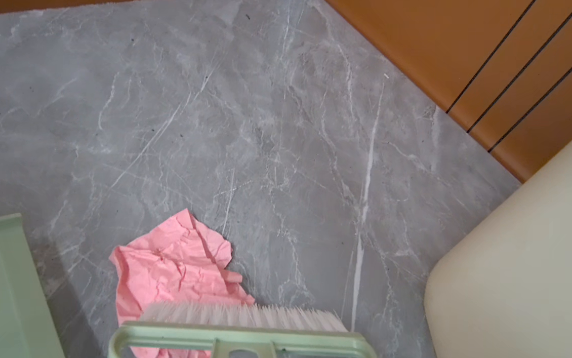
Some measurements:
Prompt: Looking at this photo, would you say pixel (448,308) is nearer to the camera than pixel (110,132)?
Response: Yes

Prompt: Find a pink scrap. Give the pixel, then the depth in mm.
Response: (175,268), 247 mm

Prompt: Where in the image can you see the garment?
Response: Not in view

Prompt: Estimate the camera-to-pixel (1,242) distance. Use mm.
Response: About 206 mm

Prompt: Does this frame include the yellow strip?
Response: No

